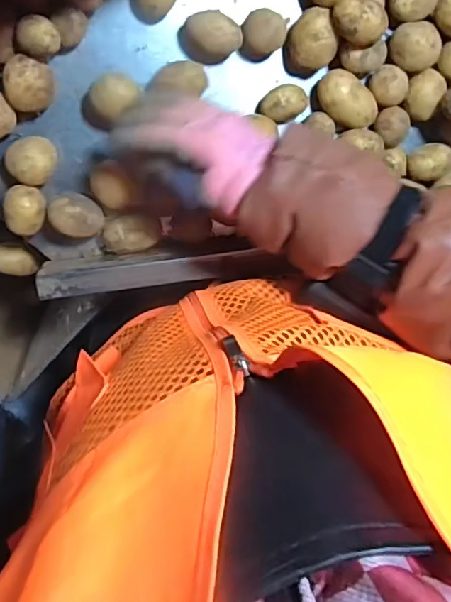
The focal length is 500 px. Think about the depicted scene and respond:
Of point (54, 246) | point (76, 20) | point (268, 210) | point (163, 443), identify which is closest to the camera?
point (163, 443)

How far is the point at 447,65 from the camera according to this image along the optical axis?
485 millimetres

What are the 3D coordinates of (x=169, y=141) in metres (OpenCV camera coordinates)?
(-0.043, -0.122, 0.365)

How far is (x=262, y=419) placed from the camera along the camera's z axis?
0.759 ft

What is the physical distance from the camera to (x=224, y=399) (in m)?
0.25

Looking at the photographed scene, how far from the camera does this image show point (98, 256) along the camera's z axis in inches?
20.98

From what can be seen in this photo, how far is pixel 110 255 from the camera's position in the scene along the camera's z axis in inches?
20.42

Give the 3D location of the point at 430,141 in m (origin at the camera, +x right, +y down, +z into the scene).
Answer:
(0.217, -0.173, 0.540)

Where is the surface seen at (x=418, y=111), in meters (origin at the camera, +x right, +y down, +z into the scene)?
(0.193, -0.193, 0.502)

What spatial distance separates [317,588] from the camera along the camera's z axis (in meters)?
0.17

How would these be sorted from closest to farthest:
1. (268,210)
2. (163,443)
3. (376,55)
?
(163,443)
(268,210)
(376,55)

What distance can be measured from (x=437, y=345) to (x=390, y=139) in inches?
9.22

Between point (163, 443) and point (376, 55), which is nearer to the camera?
point (163, 443)

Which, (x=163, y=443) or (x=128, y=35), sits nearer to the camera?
(x=163, y=443)

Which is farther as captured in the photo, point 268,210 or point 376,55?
point 376,55

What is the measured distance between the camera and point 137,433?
25.4 centimetres

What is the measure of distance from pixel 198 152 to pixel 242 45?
0.569 ft

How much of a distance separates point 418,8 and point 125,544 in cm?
49.2

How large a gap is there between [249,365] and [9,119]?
352 millimetres

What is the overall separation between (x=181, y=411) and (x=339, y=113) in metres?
0.36

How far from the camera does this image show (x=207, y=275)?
1.649ft

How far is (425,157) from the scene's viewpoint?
51.1cm

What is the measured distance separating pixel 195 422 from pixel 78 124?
36.3 centimetres
